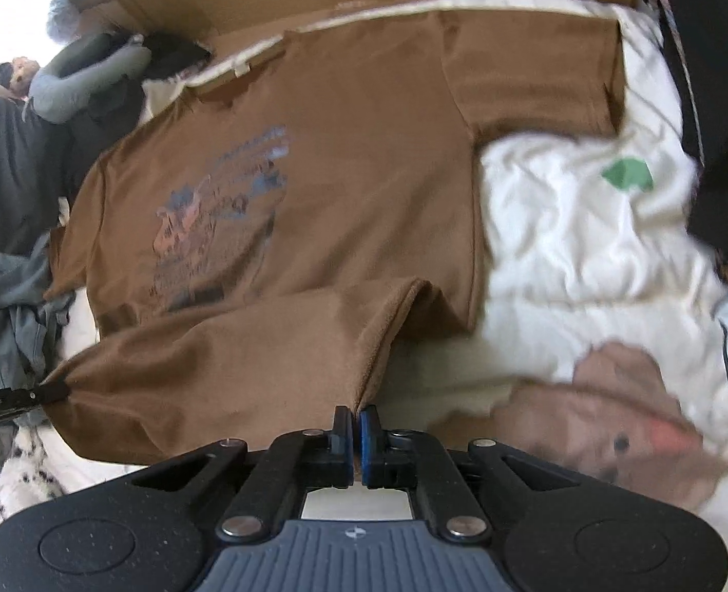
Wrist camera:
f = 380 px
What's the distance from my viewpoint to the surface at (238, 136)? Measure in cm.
It's roughly 41.1 cm from the lens.
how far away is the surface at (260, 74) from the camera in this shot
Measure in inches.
17.6 in, roughly.
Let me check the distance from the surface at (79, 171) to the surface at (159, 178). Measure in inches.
That's roughly 11.6 in.
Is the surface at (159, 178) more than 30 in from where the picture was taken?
No.
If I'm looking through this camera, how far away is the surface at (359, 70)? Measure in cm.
Close to 38.4 cm.
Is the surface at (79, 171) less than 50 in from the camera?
Yes.
